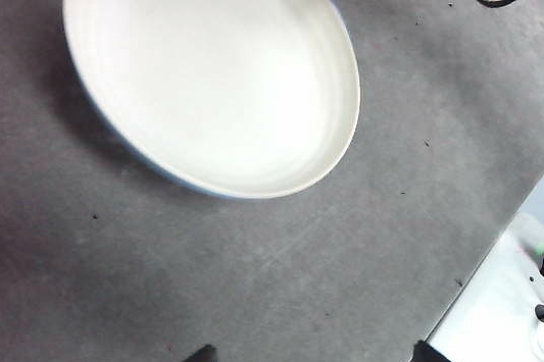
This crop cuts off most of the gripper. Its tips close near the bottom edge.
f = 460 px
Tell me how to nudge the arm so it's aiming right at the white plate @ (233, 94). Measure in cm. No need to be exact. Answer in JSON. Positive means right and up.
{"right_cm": -7, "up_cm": 5}
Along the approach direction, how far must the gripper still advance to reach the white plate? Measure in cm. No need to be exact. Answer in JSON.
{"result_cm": 28}
